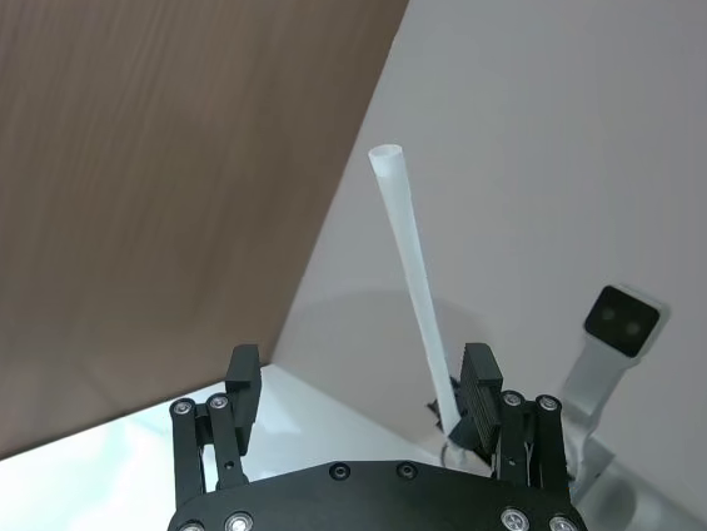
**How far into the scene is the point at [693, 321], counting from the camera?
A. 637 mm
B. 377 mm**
A. 637 mm

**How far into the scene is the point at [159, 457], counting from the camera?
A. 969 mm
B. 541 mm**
B. 541 mm

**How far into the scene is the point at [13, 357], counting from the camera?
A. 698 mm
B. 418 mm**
B. 418 mm

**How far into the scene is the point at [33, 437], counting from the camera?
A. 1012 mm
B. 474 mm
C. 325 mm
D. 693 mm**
B. 474 mm

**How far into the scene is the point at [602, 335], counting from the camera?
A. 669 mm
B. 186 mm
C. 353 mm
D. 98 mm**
C. 353 mm

